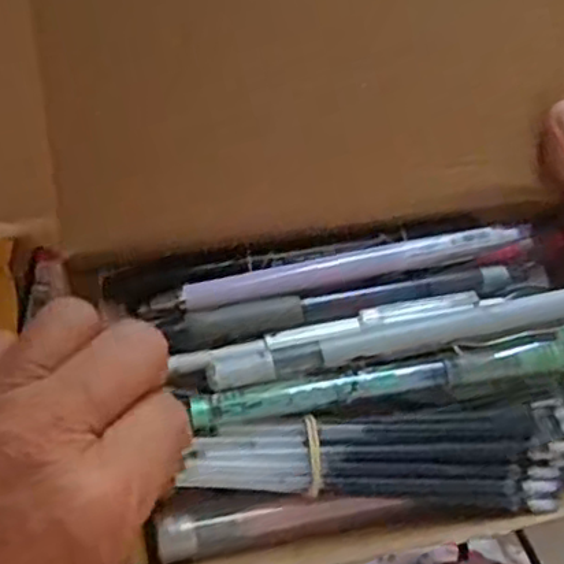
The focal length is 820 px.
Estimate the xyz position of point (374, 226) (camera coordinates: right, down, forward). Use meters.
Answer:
(0.035, -0.021, 0.307)

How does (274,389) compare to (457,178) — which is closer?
(274,389)

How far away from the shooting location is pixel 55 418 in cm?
20.8

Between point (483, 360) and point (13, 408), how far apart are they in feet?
0.51

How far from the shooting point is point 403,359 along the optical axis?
278 mm

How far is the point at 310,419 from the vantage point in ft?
0.90

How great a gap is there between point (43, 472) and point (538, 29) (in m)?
0.22

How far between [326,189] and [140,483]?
5.42 inches

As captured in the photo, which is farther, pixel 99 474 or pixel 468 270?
pixel 468 270

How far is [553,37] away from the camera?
0.29m

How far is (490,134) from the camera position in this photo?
30.1cm

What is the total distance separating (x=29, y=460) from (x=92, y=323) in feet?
0.14

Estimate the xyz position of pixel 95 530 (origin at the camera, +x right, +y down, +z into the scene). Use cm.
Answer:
(-4.4, 5.9, 19.8)

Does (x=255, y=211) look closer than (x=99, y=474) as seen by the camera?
No

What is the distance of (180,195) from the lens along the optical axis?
295 mm

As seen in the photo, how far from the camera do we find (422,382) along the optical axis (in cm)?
27.9

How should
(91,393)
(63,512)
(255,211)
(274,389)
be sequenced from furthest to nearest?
(255,211) → (274,389) → (91,393) → (63,512)

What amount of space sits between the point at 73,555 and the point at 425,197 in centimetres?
17.9

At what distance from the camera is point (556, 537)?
121.1cm

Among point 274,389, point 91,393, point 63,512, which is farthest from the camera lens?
point 274,389

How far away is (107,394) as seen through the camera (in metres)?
0.22

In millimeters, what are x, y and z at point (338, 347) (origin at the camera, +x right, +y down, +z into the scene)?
(19, 21, 274)

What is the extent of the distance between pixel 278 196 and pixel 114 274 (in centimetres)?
6.7
